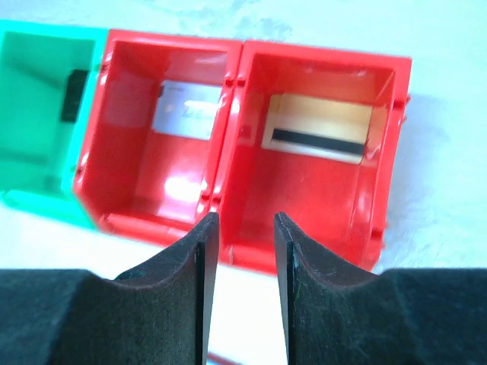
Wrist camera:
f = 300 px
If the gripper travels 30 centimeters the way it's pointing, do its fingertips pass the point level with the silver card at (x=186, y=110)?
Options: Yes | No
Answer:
Yes
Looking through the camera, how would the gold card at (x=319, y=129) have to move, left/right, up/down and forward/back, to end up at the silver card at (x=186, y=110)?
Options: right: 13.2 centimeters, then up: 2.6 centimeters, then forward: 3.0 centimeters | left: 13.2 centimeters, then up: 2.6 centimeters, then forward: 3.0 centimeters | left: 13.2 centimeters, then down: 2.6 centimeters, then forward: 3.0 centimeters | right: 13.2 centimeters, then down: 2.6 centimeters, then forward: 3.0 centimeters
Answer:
left: 13.2 centimeters, then up: 2.6 centimeters, then forward: 3.0 centimeters
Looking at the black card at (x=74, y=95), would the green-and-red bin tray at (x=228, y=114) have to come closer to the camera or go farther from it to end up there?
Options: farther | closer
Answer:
farther
